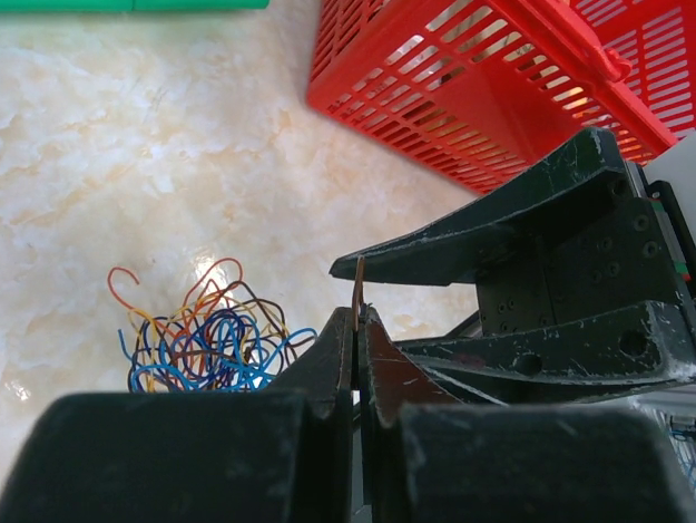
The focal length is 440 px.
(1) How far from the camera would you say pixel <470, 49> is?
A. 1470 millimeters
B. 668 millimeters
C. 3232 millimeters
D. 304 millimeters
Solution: D. 304 millimeters
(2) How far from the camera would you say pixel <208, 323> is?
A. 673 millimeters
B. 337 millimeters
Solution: B. 337 millimeters
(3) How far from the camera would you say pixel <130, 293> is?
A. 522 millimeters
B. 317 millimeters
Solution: B. 317 millimeters
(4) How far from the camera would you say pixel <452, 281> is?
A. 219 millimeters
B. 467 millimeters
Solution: A. 219 millimeters
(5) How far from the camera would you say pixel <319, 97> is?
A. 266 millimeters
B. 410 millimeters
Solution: B. 410 millimeters
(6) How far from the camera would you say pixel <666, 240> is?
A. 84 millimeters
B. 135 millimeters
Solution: B. 135 millimeters
